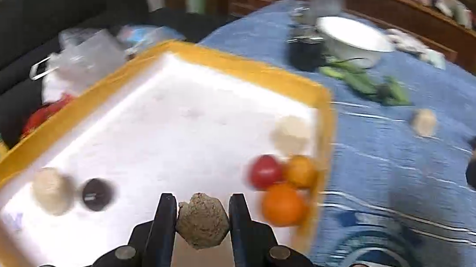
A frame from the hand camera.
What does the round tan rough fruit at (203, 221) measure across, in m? 0.021
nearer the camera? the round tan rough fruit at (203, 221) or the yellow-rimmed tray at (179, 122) round tan rough fruit
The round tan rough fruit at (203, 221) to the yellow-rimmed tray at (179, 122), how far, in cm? 17.9
